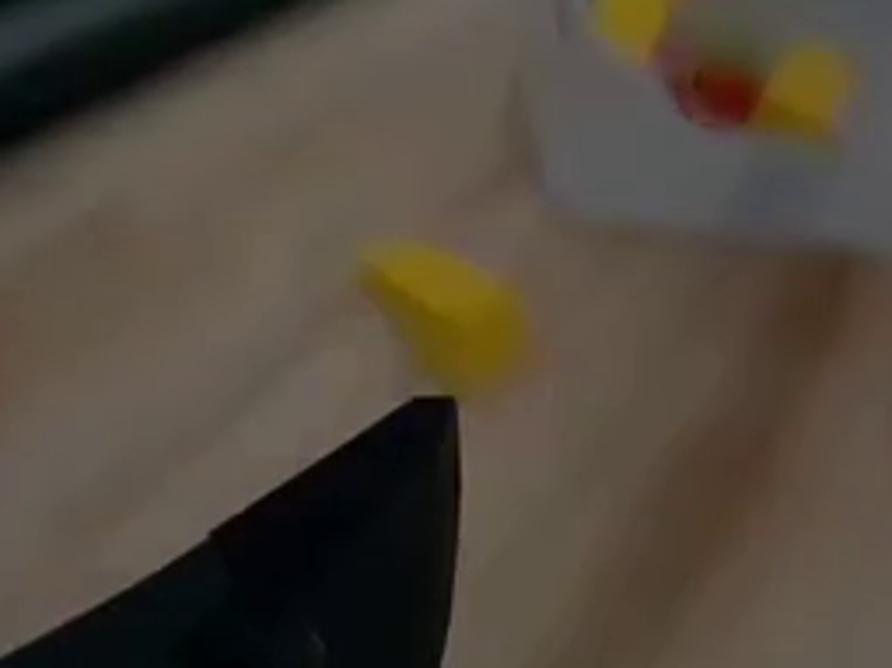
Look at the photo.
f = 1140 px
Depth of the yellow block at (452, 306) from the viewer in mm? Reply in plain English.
In camera coordinates, the yellow block at (452, 306) has a depth of 372 mm.
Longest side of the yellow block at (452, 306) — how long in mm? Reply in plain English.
The physical length of the yellow block at (452, 306) comes to roughly 63 mm.
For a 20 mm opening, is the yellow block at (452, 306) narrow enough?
no
